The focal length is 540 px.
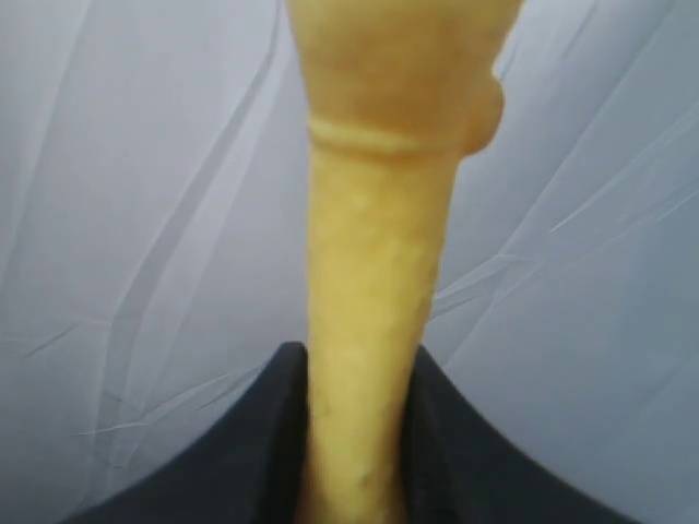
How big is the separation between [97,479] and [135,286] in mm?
257

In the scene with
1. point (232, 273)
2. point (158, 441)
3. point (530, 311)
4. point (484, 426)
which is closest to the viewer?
point (484, 426)

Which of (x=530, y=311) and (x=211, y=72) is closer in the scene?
(x=211, y=72)

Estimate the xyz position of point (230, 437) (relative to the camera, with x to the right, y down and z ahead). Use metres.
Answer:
(-0.017, 0.029, 0.079)

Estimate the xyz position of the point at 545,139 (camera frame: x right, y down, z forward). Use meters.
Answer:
(0.158, -0.079, 0.433)

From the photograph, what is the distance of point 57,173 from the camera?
16.46 inches

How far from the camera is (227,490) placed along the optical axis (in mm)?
65

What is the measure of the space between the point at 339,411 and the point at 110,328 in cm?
45.8

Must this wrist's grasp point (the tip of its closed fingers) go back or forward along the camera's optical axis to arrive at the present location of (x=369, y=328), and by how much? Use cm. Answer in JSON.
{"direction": "back", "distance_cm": 3.3}

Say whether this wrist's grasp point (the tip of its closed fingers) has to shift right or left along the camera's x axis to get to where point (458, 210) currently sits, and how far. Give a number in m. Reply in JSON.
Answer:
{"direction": "right", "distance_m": 0.091}

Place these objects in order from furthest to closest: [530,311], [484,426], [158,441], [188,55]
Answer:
1. [158,441]
2. [530,311]
3. [188,55]
4. [484,426]

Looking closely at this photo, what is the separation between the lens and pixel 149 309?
0.483 m

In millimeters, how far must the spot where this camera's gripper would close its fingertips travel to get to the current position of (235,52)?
316

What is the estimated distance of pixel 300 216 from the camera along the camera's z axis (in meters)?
0.440

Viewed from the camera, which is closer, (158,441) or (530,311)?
(530,311)

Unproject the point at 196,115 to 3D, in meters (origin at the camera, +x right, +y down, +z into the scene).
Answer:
(-0.112, -0.090, 0.398)

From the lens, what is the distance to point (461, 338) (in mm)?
526

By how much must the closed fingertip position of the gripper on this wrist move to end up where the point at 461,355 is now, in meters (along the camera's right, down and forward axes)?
(0.111, 0.086, 0.417)

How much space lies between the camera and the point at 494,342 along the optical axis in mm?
534

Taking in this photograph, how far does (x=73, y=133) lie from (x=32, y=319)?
189 millimetres

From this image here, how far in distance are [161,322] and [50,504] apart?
0.935 feet

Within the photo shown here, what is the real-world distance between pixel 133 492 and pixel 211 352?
0.468 m

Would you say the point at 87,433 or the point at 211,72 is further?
the point at 87,433

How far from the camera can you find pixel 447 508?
0.067 m

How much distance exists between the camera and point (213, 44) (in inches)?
14.79

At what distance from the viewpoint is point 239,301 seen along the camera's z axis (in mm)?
480

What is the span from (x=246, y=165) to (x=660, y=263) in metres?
0.397
